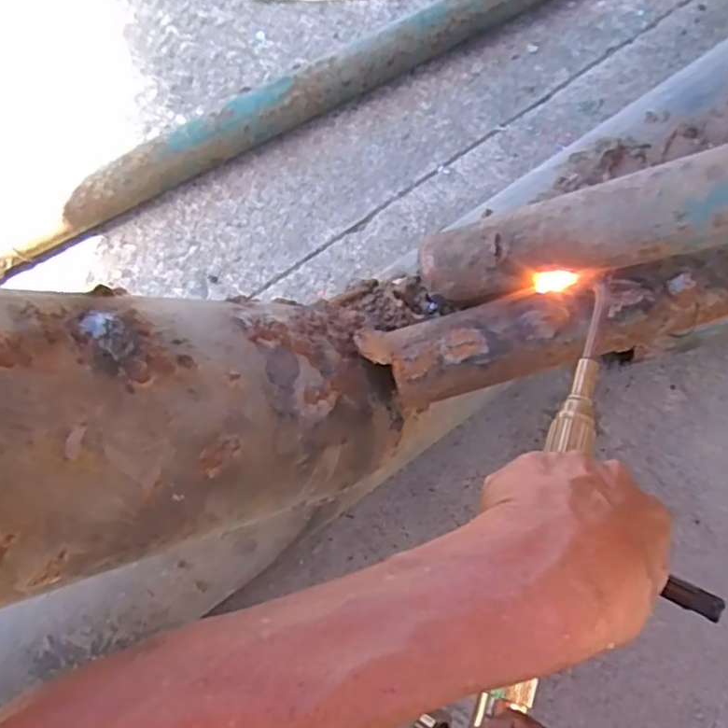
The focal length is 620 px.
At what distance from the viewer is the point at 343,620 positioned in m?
0.210

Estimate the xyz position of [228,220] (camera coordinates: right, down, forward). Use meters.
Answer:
(-0.170, -0.177, 0.799)

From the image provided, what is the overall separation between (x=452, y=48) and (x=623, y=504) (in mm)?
798

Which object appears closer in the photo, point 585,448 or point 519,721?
point 519,721

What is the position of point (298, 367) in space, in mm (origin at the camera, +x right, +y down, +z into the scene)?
(-43, 3, 414)

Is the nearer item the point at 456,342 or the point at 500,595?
the point at 500,595

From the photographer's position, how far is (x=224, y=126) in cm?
79.2

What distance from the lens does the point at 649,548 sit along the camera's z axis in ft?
0.785

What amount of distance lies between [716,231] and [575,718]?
0.424m

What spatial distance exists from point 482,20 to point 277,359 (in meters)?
0.687

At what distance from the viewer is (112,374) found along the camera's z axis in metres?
0.304

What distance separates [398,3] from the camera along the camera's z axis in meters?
0.956

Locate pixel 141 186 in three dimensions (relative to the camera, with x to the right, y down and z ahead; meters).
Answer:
(-0.268, -0.213, 0.775)

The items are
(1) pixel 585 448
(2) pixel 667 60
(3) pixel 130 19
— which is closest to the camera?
(1) pixel 585 448

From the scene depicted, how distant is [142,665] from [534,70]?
0.884 m

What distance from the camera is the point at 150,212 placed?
0.813 meters

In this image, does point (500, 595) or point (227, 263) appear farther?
point (227, 263)

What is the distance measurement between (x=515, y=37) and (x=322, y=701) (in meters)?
0.930

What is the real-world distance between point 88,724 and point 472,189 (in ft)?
2.387

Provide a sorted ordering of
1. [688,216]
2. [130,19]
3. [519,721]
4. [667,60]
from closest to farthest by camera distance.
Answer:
[519,721] < [688,216] < [667,60] < [130,19]

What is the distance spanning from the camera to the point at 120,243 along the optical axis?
79.4cm

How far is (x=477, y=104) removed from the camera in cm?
85.1

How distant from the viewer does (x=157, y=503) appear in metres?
0.322
